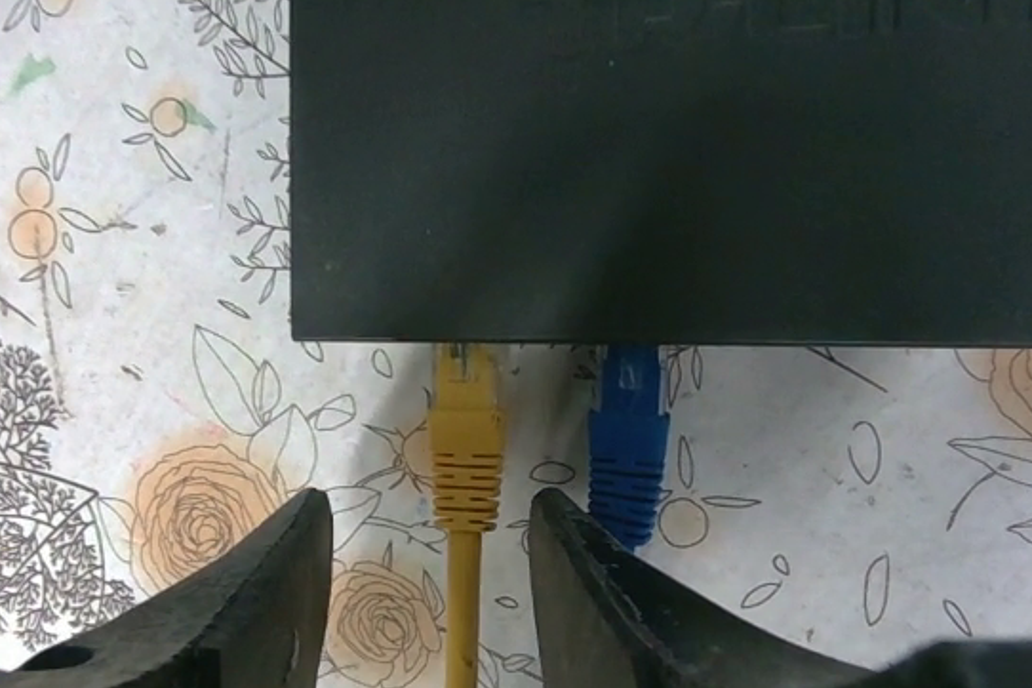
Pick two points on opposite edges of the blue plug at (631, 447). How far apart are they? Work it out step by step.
Physical size ≈ 1.3 cm
Endpoints: (589, 447), (665, 447)
Apparent size = 665 - 589 = 76 px
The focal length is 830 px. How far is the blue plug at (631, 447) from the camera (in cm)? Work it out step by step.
Depth = focal length × physical size / apparent size = 830 × 1.3 / 76 = 14.2 cm
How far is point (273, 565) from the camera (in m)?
0.104
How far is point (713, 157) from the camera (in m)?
0.121
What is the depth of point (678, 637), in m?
0.081
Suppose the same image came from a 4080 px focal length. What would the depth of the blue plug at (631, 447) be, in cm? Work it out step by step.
Depth = focal length × physical size / apparent size = 4080 × 1.3 / 76 = 69.8 cm
